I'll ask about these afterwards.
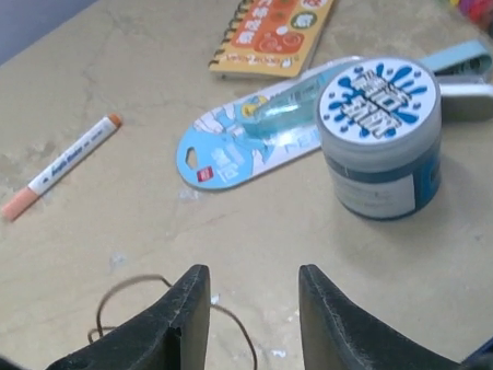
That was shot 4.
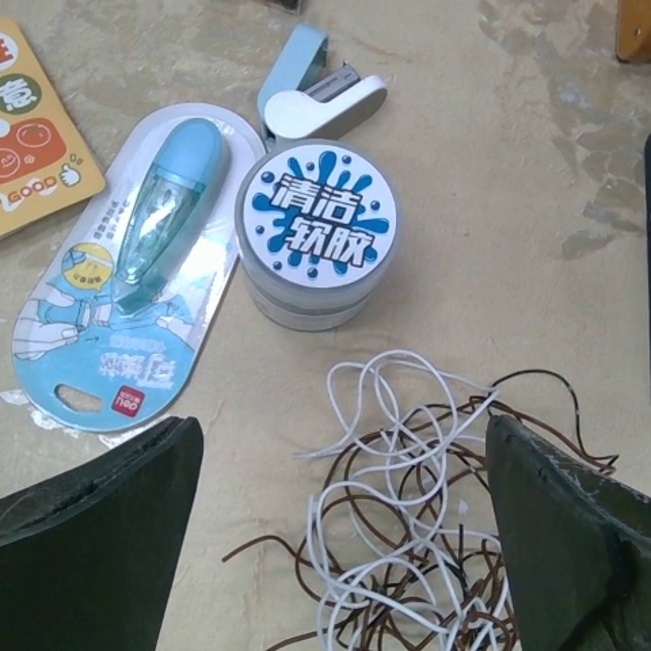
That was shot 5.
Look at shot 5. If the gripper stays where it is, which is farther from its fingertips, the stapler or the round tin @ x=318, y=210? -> The stapler
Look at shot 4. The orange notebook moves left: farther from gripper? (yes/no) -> No
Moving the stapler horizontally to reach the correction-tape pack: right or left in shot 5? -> Left
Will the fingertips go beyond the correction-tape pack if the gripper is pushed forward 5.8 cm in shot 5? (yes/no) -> No
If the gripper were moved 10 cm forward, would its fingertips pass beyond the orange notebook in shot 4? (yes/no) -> No
